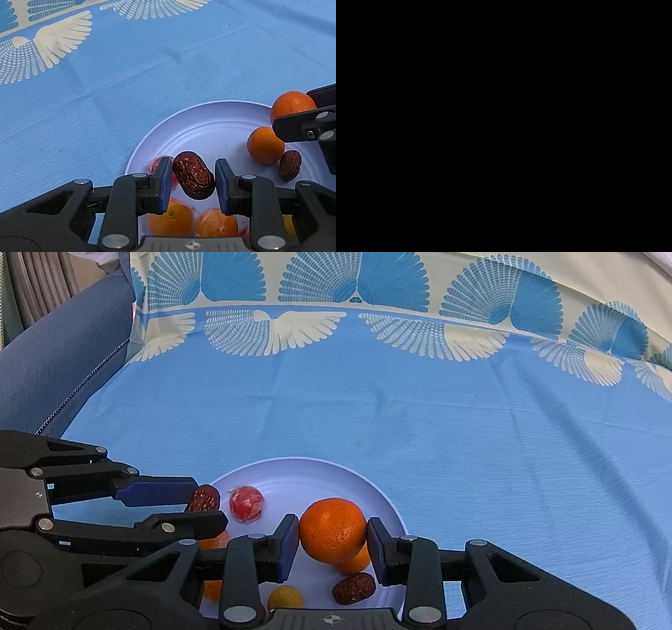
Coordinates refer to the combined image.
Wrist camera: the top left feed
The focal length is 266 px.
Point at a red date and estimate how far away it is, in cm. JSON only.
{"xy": [194, 180], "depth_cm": 14.6}
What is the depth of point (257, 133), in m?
0.251
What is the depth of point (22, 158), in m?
0.272
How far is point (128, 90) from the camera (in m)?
0.355
